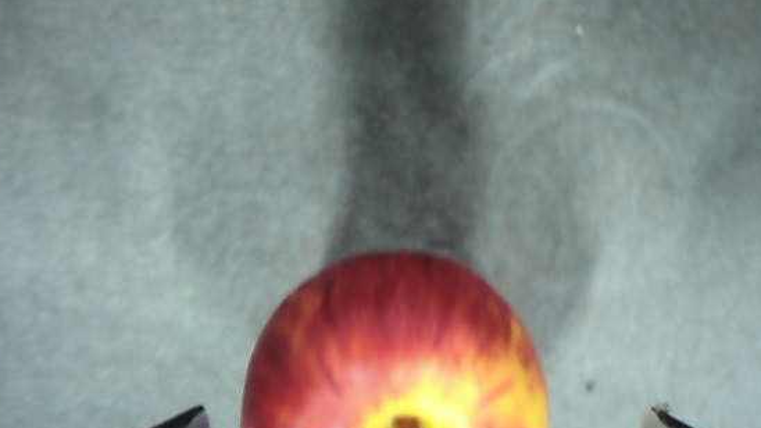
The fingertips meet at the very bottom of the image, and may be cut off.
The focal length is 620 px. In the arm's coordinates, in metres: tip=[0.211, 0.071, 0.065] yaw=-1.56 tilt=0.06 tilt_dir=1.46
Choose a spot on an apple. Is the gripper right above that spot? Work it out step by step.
Apple: at (396, 421)
Spot straight below the gripper: (433, 413)
Gap right in the picture ~ -0.008 m
Gap up in the picture ~ -0.003 m
Picture right, in the arm's axes = (cos(yaw), sin(yaw)) = (cos(-1.56), sin(-1.56)) = (0.011, -1.000)
Picture up, in the arm's axes = (-sin(yaw), cos(yaw)) = (1.000, 0.011)
Move = gap right * picture right + gap up * picture up = -0.008 * (0.011, -1.000) + (-0.003) * (1.000, 0.011) = (-0.003, 0.008) m
Goal = tip + move = (0.211, 0.071) + (-0.003, 0.008) = (0.208, 0.079) m
Length of the move = sqrt((-0.003)**2 + 0.008**2) = 0.009 m
Lined up (within 0.02 m)? 0.009 < 0.02, so yes
